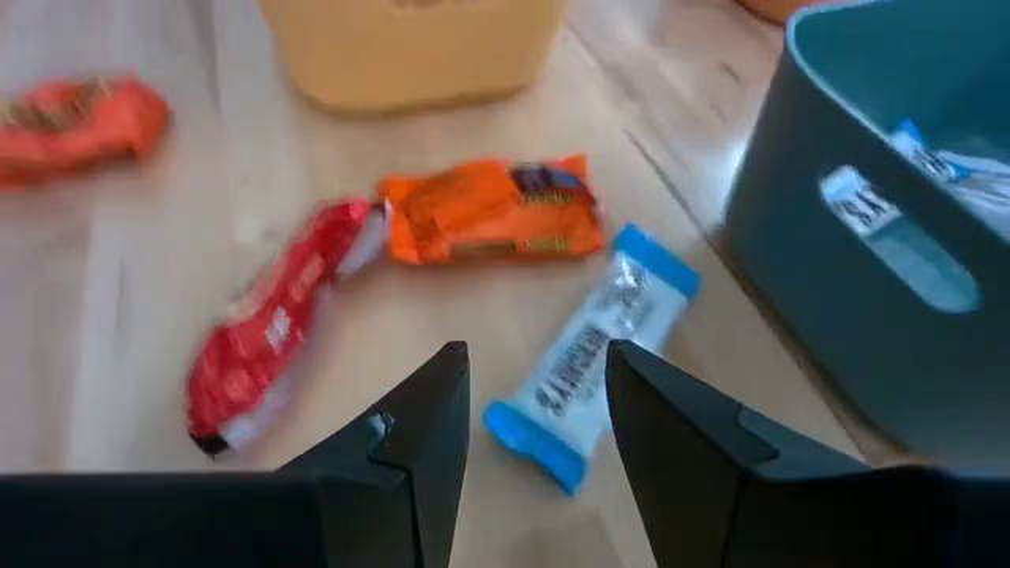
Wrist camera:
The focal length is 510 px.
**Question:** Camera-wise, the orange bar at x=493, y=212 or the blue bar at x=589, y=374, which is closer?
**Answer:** blue bar

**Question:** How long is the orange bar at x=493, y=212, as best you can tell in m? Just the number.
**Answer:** 0.074

